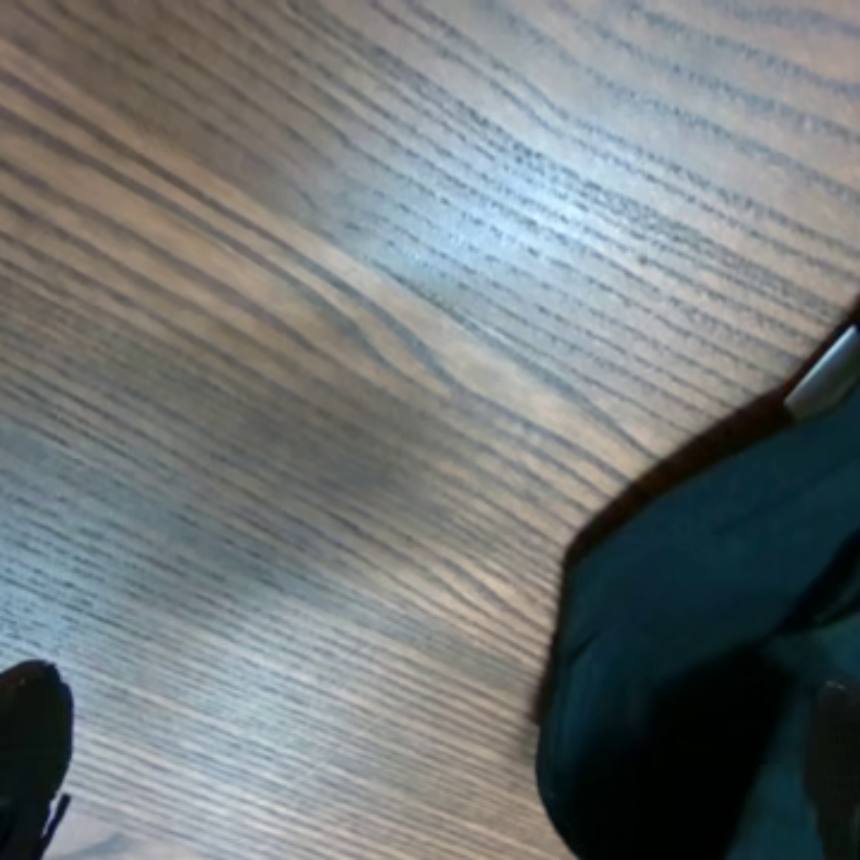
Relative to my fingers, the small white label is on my right.
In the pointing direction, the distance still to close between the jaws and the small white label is 118 millimeters.
